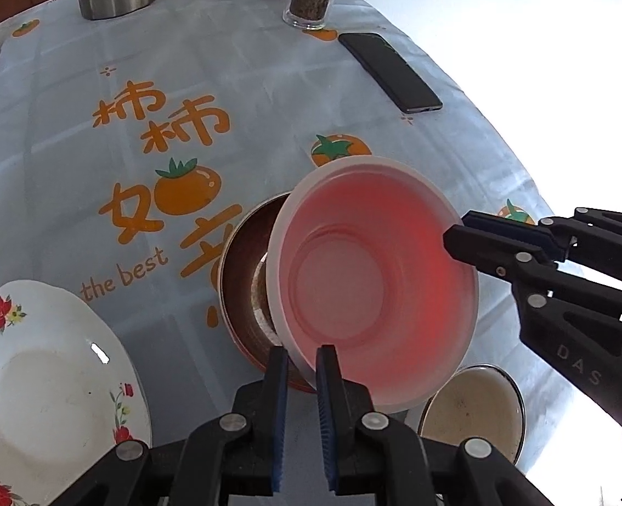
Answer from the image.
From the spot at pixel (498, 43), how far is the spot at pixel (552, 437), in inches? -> 55.8 in.
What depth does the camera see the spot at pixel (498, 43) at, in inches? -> 40.7 in.
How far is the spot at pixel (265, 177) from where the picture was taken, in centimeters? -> 28.5 cm.
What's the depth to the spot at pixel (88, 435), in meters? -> 0.162 m.
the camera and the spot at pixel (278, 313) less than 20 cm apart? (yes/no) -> Yes.
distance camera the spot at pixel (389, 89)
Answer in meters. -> 0.374 m.
